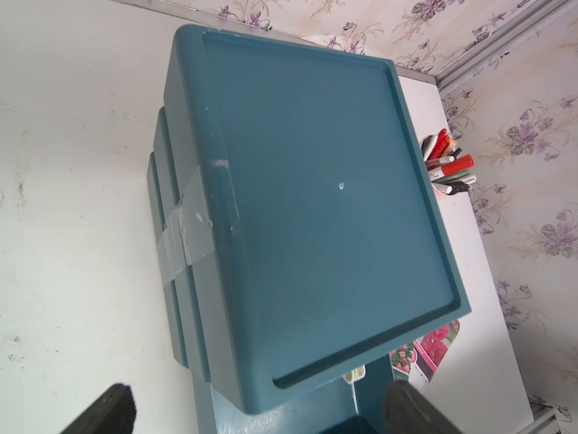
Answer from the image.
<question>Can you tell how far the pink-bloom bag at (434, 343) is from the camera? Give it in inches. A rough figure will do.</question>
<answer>21</answer>
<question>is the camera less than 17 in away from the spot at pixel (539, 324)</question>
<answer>No.</answer>
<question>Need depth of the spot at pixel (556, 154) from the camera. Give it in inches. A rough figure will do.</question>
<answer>27</answer>
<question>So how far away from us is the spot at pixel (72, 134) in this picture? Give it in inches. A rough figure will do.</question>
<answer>13</answer>
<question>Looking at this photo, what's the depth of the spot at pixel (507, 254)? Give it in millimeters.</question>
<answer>747</answer>
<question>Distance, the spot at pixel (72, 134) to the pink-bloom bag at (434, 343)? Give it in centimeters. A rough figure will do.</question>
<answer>62</answer>
